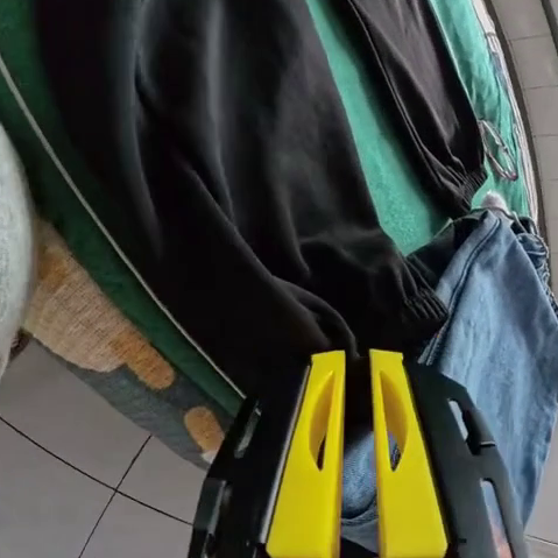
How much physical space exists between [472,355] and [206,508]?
0.248 meters

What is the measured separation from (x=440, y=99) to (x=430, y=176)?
12.4 cm

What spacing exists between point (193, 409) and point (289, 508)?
13.3cm

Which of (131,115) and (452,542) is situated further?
(131,115)

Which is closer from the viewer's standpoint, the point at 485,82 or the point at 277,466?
the point at 277,466

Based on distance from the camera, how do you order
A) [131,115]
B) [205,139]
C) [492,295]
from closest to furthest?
[131,115] < [205,139] < [492,295]

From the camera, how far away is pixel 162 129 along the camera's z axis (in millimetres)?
147

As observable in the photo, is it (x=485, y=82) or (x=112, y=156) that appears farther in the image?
(x=485, y=82)

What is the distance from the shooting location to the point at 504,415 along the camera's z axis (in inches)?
10.99

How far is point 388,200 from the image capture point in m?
0.295

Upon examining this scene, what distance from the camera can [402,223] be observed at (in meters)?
0.309

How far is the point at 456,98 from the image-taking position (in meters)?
0.372

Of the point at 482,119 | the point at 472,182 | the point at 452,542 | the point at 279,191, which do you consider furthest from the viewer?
the point at 482,119

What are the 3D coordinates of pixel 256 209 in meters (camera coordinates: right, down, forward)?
(-0.013, -0.038, 0.184)

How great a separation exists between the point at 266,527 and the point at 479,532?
0.150 feet

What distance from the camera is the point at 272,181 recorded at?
186mm

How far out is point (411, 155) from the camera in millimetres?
318

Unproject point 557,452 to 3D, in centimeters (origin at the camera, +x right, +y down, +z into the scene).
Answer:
(158.8, 94.1, 122.2)

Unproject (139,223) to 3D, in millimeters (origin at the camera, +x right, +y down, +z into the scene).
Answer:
(-61, -26, 141)

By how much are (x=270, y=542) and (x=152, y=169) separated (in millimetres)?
149

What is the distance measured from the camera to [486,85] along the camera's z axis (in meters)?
0.466

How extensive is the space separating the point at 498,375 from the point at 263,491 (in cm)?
32.1

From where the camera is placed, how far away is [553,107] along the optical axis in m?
0.980
